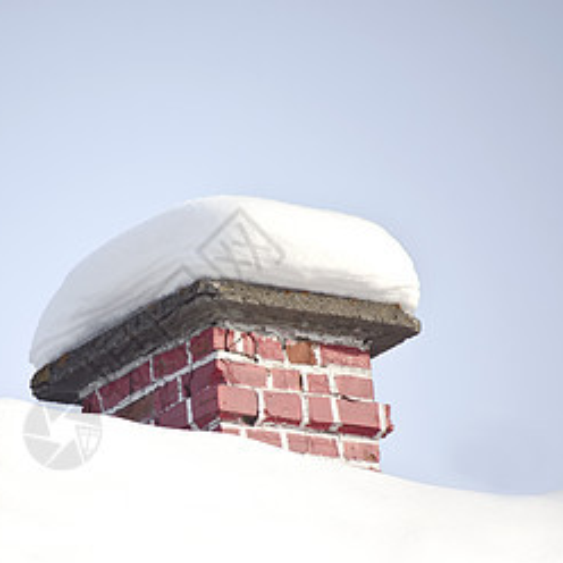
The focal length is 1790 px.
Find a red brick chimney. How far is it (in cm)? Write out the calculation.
Pixel: (241, 366)
Endpoints: (46, 366), (414, 334)
Apparent span = √((414 - 46)² + (366 - 334)²) = 369 px
Actual span ≈ 95.9 cm
Depth = focal length × actual span / apparent span = 1790 × 95.9 / 369 = 465.2 cm
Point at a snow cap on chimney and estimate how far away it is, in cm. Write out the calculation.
Pixel: (237, 323)
Endpoints: (37, 332), (418, 323)
Apparent span = √((418 - 37)² + (332 - 323)²) = 381 px
Actual span ≈ 99.1 cm
Depth = focal length × actual span / apparent span = 1790 × 99.1 / 381 = 465.6 cm
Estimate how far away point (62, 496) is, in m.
3.096
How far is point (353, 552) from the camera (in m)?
3.137
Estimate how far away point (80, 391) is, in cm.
500.9
